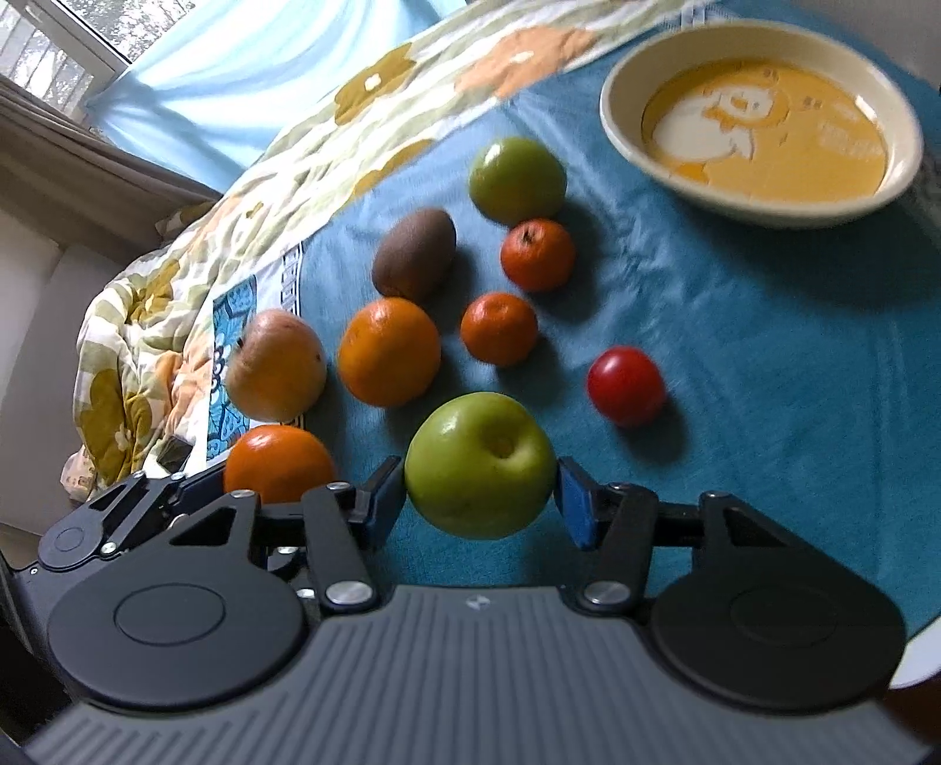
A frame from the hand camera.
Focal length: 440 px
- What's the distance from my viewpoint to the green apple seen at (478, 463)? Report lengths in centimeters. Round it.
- 12 cm
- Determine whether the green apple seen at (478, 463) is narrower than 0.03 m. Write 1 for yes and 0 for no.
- 0
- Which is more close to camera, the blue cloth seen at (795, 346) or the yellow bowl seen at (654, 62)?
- the blue cloth
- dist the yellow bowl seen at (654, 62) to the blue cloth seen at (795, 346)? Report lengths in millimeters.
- 219 mm
